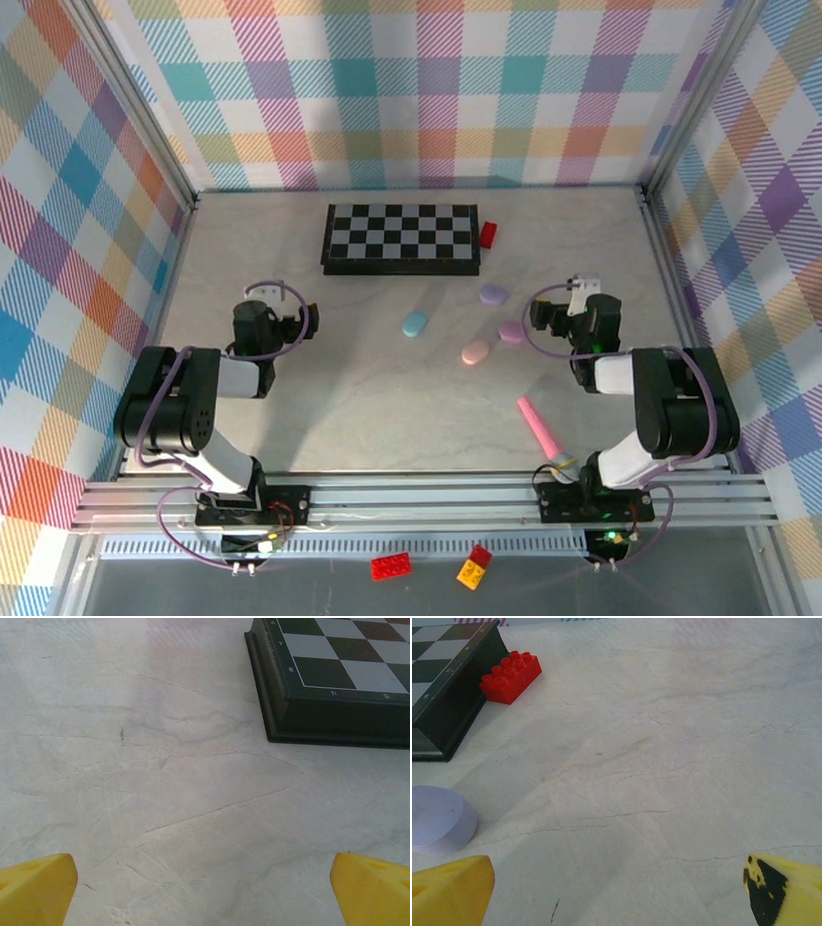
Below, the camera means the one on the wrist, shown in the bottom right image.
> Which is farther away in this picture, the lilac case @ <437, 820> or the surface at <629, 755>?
The surface at <629, 755>
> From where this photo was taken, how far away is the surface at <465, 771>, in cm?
~21 centimeters
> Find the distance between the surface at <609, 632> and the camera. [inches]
~13 inches
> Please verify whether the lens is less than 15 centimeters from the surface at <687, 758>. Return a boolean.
False
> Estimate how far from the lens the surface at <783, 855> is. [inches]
~6 inches
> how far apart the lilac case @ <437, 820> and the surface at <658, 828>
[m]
~0.14 meters
